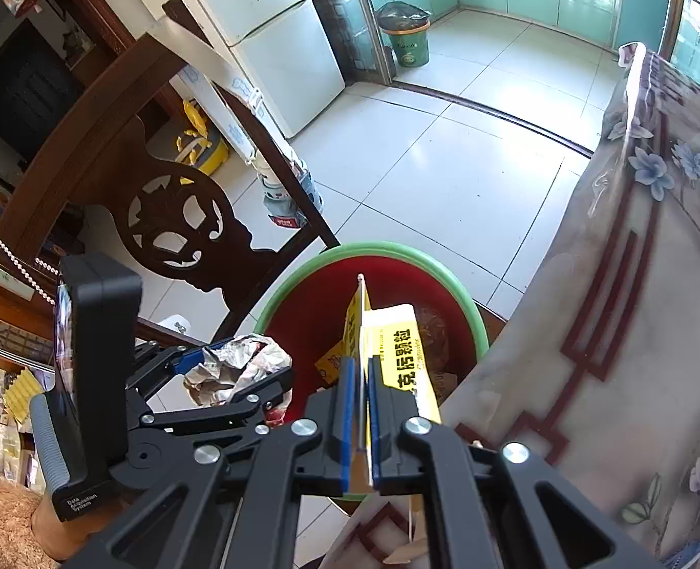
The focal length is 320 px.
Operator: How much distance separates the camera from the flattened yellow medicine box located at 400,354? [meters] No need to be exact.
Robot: 0.14 meters
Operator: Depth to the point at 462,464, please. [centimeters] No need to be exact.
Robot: 6 centimeters
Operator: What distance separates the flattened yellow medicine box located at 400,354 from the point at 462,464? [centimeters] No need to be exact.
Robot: 8 centimeters
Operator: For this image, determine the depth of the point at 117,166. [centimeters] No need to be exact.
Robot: 30 centimeters
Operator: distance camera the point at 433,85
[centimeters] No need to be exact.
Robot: 136 centimeters
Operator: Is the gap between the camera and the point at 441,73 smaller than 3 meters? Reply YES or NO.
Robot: YES
